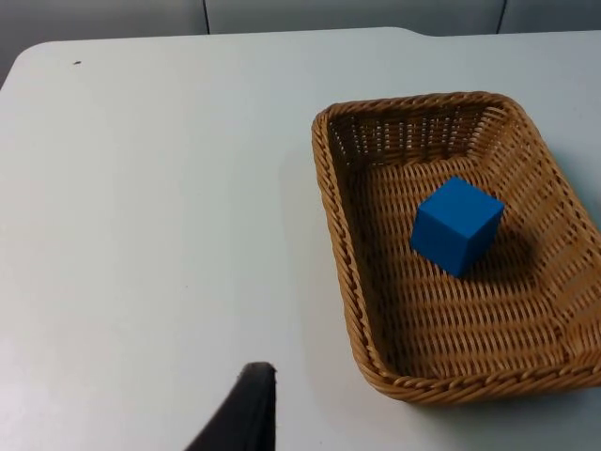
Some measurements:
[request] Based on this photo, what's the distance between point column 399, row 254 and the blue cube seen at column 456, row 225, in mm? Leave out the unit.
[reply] 68
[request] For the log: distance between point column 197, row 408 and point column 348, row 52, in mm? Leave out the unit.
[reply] 485
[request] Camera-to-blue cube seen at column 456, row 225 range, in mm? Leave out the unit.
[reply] 445
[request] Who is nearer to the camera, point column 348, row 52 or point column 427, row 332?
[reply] point column 427, row 332
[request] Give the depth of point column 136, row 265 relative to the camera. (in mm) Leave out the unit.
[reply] 505
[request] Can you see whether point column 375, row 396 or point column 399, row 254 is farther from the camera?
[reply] point column 399, row 254
